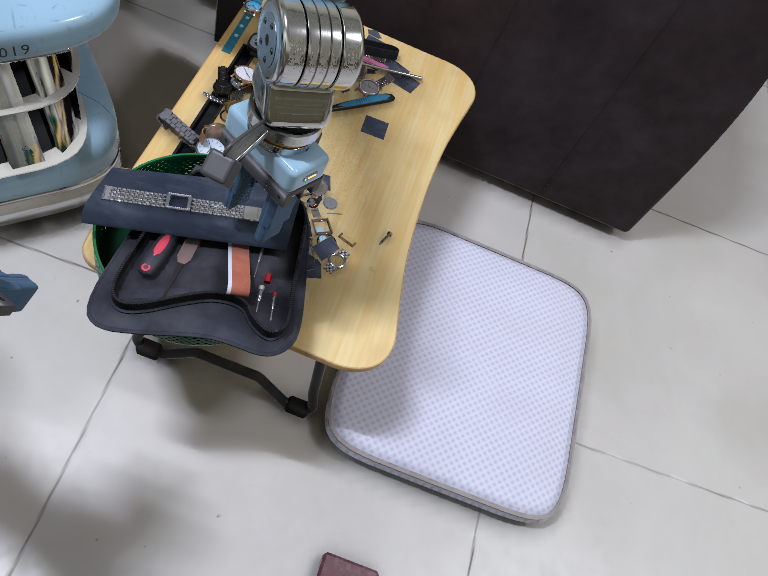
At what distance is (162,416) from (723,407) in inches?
39.94

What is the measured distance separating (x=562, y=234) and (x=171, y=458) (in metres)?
0.870

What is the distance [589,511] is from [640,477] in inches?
4.94

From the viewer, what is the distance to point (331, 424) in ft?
3.499

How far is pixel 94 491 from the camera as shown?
0.976m

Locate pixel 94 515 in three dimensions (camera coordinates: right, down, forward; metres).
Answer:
(-0.393, 0.309, 0.961)

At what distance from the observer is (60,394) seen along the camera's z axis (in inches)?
40.41

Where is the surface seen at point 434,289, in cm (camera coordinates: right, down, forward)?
(8.7, 0.3, 122.6)

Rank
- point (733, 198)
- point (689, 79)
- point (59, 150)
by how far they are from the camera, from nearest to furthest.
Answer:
point (59, 150) → point (689, 79) → point (733, 198)

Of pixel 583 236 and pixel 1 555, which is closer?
pixel 1 555

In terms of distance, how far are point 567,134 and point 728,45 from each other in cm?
30.2

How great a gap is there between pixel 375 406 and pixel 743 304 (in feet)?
2.879

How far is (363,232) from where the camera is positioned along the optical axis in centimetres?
97.1

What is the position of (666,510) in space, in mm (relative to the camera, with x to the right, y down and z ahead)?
(479, 377, 1199)

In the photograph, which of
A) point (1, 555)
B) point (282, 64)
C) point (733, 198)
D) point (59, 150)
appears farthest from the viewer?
point (733, 198)

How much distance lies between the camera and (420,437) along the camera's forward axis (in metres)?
1.086

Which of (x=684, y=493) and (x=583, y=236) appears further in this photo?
(x=583, y=236)

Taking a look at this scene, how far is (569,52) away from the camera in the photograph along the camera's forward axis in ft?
3.801

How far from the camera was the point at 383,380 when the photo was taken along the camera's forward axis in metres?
1.115

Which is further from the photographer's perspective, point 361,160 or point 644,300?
point 644,300

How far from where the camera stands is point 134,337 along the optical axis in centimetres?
105.8

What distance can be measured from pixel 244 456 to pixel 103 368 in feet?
0.820

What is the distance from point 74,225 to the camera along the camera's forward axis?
116.3 centimetres
